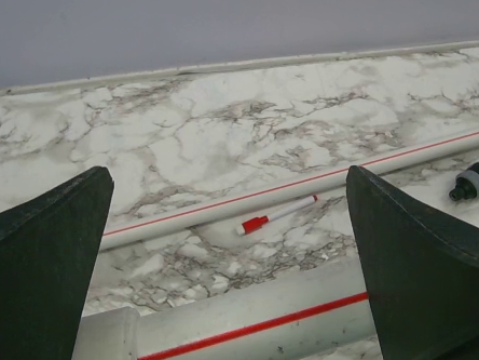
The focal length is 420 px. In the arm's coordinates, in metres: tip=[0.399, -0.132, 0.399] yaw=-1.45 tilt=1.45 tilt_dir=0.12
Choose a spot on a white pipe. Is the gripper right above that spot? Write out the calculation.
White pipe: pixel (166, 223)
Where the gripper would land: (244, 328)
Error right in the picture ~ -0.096 m
Error up in the picture ~ 0.118 m
Picture right, in the arm's axes = (cos(yaw), sin(yaw)) = (cos(-1.45), sin(-1.45)) = (0.121, -0.993)
Picture up, in the arm's axes = (-sin(yaw), cos(yaw)) = (0.993, 0.121)
Move = error right * picture right + error up * picture up = -0.096 * (0.121, -0.993) + 0.118 * (0.993, 0.121) = (0.106, 0.110) m
Target = tip + move = (0.399, -0.132) + (0.106, 0.110) = (0.505, -0.022) m
Distance to move = sqrt(0.106**2 + 0.110**2) = 0.153 m
Lined up (within 0.02 m)? 0.153 >= 0.02, so no
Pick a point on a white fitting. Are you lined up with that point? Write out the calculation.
White fitting: pixel (236, 311)
Where the gripper would land: (244, 328)
Error right in the picture ~ 0.003 m
Error up in the picture ~ -0.041 m (measured in the arm's xy plane; from this camera angle, the point appears above the landing spot)
Picture right, in the arm's axes = (cos(yaw), sin(yaw)) = (cos(-1.45), sin(-1.45)) = (0.121, -0.993)
Picture up, in the arm's axes = (-sin(yaw), cos(yaw)) = (0.993, 0.121)
Move = error right * picture right + error up * picture up = 0.003 * (0.121, -0.993) + (-0.041) * (0.993, 0.121) = (-0.040, -0.008) m
Target = tip + move = (0.399, -0.132) + (-0.040, -0.008) = (0.359, -0.140) m
Distance to move = sqrt((-0.040)**2 + (-0.008)**2) = 0.041 m
Lined up (within 0.02 m)? 0.041 >= 0.02, so no
